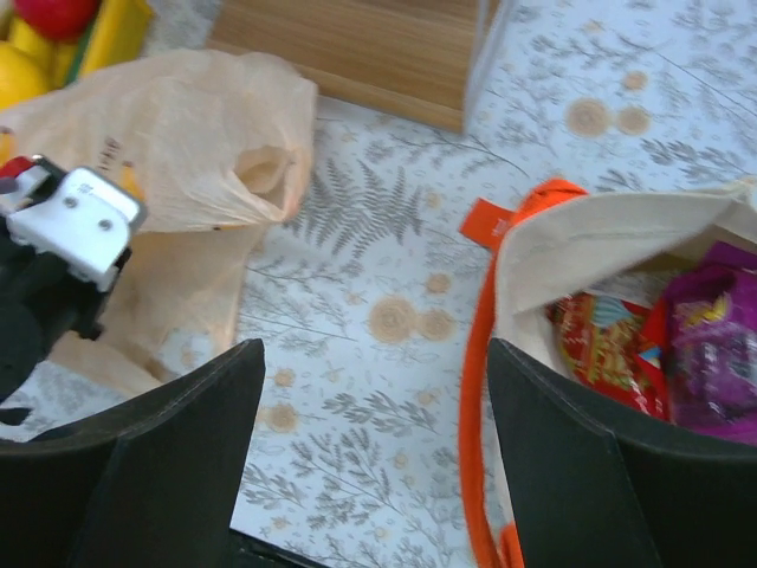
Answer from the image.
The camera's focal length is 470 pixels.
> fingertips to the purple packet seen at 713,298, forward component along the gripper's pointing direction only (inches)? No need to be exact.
3
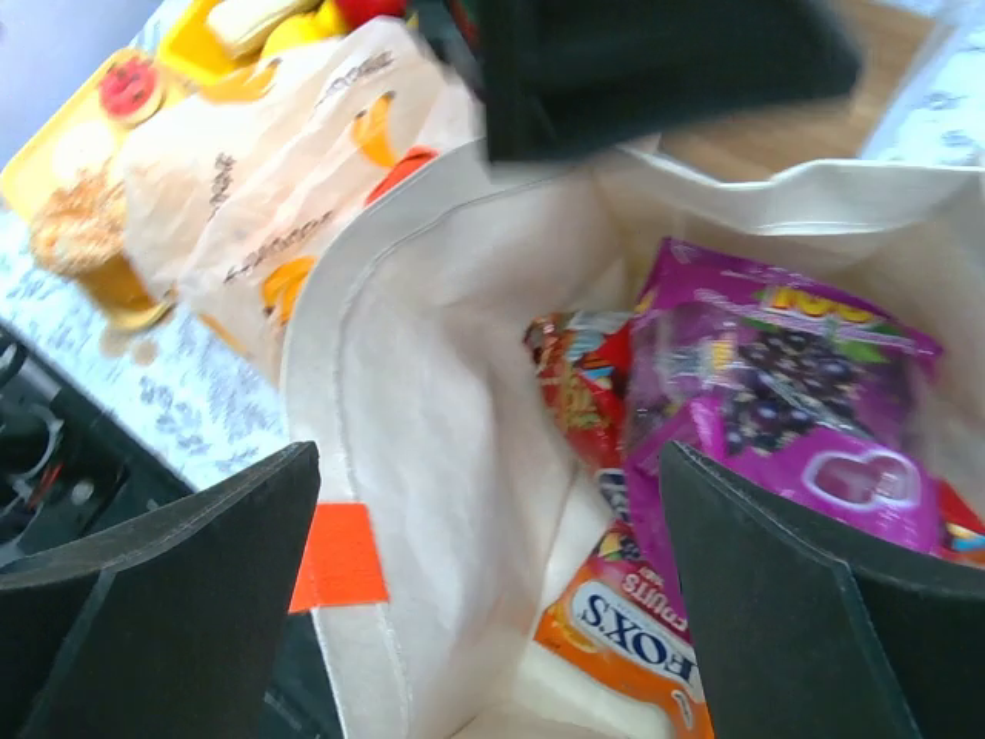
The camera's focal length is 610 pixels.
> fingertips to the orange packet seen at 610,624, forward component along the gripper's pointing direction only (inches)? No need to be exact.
2
